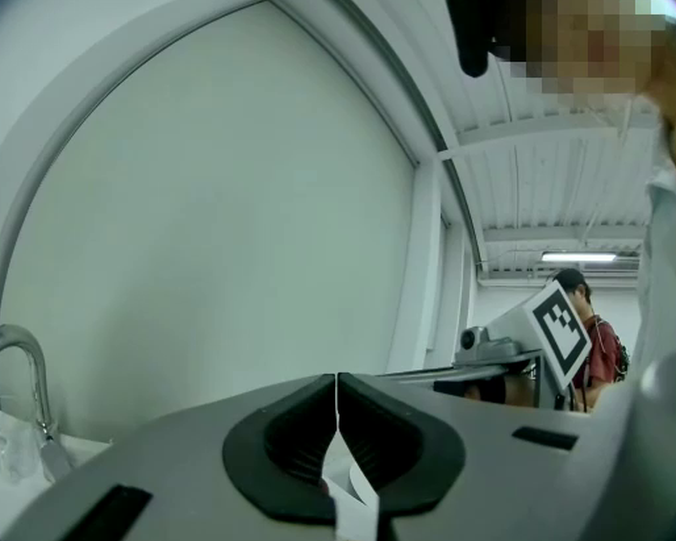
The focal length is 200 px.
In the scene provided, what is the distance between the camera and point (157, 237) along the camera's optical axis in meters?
0.34

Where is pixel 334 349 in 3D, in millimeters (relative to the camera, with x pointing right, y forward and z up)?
(-13, 727, -304)

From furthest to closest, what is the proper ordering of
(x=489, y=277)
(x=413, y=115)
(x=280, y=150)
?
1. (x=489, y=277)
2. (x=413, y=115)
3. (x=280, y=150)

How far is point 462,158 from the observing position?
4.747 ft

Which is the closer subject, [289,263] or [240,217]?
[240,217]

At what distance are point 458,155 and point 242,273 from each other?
6.119 feet

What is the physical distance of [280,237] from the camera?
581mm

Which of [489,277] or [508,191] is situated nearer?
[508,191]

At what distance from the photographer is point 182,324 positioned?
369 millimetres

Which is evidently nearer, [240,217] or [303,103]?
[240,217]

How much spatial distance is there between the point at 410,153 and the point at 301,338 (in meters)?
1.57

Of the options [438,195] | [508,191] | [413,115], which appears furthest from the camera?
[508,191]

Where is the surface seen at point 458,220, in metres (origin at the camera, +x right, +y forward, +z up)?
(1.420, 2.125, 0.608)

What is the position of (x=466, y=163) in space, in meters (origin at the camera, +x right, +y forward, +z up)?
(1.144, 1.501, 0.973)

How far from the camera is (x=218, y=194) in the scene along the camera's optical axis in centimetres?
44.8

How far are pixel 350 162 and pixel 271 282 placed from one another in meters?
0.66

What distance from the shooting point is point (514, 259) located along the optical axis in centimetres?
294.0

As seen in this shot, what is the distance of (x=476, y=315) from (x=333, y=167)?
14.258ft

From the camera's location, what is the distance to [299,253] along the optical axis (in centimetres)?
63.1

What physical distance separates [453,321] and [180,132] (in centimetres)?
227.2

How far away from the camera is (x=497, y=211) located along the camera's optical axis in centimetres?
212.4

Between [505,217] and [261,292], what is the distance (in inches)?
120.94

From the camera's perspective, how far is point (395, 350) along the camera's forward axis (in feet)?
3.47
